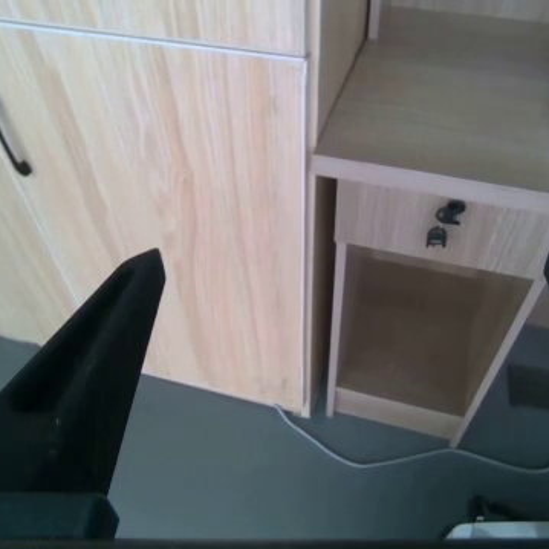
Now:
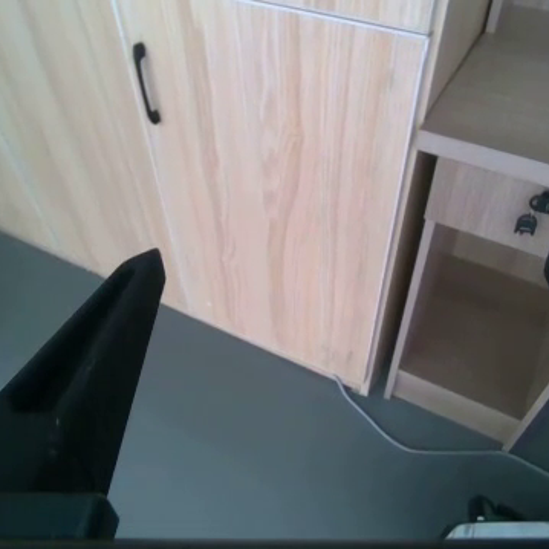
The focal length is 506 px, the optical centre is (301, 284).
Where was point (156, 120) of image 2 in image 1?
[26, 170]
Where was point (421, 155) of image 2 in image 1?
[319, 179]
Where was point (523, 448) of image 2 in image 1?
[469, 442]
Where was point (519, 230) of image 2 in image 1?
[430, 243]
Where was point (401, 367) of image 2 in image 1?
[338, 385]
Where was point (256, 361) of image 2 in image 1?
[188, 402]
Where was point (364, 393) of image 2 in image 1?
[306, 416]
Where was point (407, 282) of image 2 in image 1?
[330, 300]
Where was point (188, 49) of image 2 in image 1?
[46, 93]
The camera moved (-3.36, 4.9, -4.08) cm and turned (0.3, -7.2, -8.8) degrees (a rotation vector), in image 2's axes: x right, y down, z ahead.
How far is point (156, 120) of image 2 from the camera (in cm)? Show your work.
In image 1: (26, 170)
Lens distortion: small
Without the rotation = (26, 170) rotated by (-0.3, 7.2, 8.8) degrees = (122, 145)
Parallax in x = 122 - 156 = -34 px
Pixels from centre = 122 - 301 = -179 px
Depth = (focal length * move right - pixels from centre * move ahead) / parallax = (506 * (-3.36) - (-179) * (-4.08)) / (-34) = (-1700.16 - 730.32) / (-34) = -2430.48 / (-34) = 71.5 cm
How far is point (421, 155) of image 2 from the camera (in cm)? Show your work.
In image 1: (319, 179)
Lens distortion: small
Without the rotation = (319, 179) rotated by (-0.3, 7.2, 8.8) degrees = (399, 189)
Parallax in y = 189 - 155 = 34 px
Pixels from centre = 189 - 284 = -95 px
Depth = (focal length * move down - pixels from centre * move ahead) / parallax = (506 * 4.9 - (-95) * (-4.08)) / 34 = (2479.4 - 387.6) / 34 = 2091.8 / 34 = 61.5 cm
